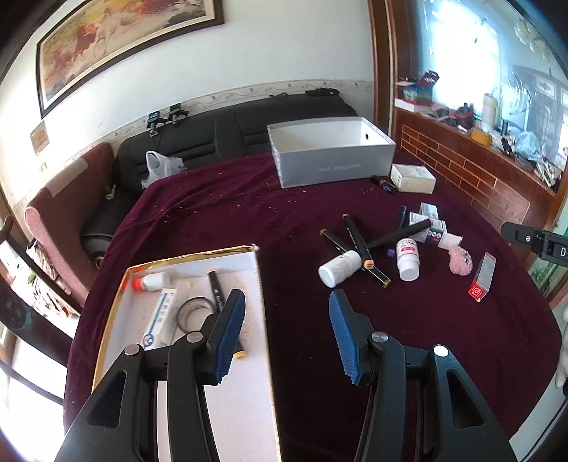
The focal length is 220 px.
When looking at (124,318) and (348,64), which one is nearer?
(124,318)

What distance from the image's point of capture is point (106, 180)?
45.96 inches

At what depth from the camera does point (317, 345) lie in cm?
23.2

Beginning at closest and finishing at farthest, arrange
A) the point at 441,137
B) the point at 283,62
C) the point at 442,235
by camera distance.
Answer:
the point at 442,235 < the point at 441,137 < the point at 283,62

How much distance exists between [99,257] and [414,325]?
154.4cm

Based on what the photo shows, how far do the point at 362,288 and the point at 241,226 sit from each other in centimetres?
24.7

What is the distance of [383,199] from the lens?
0.443 meters

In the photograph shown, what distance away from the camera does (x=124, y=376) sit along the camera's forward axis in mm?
51

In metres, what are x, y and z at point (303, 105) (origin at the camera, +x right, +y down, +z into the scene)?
(0.131, -0.956, 1.327)

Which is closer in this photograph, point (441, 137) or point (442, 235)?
point (442, 235)

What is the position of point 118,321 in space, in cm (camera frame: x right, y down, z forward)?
(-24.7, 12.0, 23.6)

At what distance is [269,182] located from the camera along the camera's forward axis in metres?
0.524

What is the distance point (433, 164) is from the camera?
38.02 inches

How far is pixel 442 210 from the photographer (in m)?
0.399

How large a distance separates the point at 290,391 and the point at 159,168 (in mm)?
1305

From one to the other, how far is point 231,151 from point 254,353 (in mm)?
1341

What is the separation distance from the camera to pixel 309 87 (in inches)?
55.75
